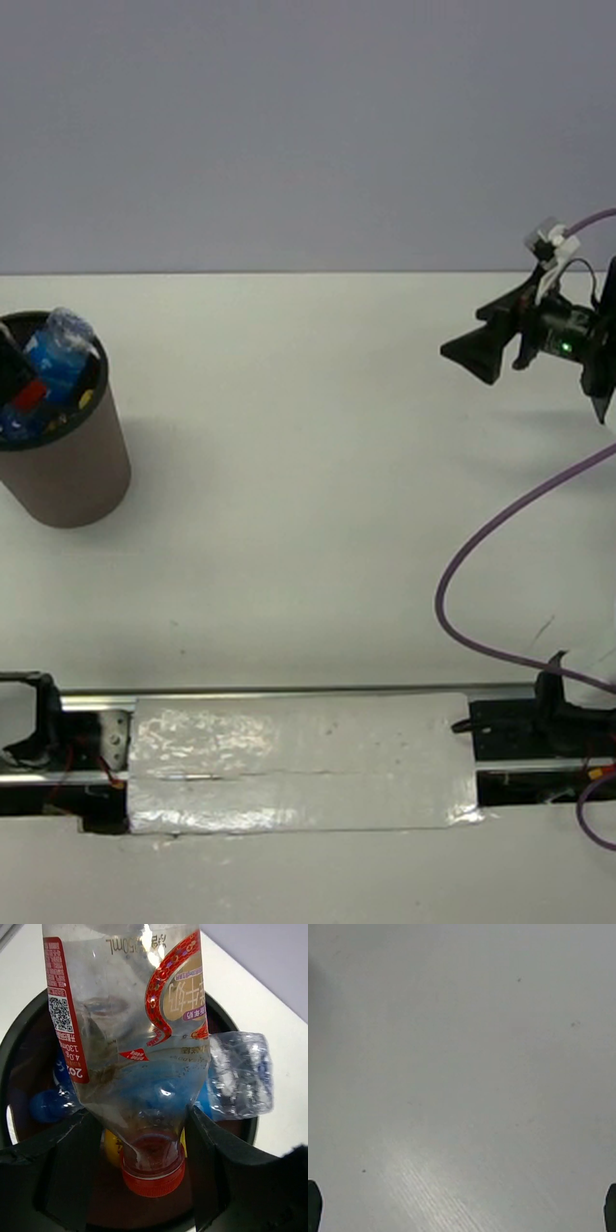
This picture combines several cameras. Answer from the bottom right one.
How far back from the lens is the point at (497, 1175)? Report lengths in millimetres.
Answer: 403
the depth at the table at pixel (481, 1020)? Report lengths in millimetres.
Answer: 497
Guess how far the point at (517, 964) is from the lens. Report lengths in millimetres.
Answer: 529
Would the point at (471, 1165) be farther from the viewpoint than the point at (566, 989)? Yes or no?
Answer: no
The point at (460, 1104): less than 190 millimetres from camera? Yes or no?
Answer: no
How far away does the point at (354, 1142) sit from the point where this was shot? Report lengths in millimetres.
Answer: 452
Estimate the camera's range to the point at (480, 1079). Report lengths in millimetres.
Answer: 459
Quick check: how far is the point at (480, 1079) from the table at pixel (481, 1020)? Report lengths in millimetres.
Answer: 69
